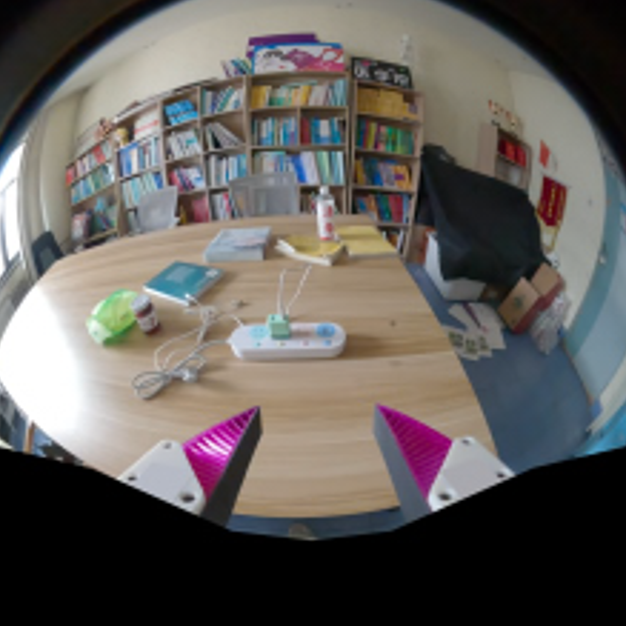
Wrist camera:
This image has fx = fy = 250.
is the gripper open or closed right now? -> it's open, with a wide gap between the two fingers.
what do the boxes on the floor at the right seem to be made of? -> they look like they're made of brown cardboard.
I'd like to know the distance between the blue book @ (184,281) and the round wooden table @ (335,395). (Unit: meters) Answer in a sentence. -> Between the blue book @ (184,281) and the round wooden table @ (335,395), the distance is 0.548 m.
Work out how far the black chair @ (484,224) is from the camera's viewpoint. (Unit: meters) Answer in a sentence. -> Measured from the camera, the black chair @ (484,224) is 1.607 m away.
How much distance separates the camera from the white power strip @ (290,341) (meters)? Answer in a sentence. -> The distance from the camera to the white power strip @ (290,341) is 0.477 m.
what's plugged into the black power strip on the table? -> the power strip is actually white, and it has a small green plug or adapter in it.
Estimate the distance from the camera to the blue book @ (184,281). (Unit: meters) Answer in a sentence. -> From where the picture was taken, the blue book @ (184,281) is about 0.672 m away.
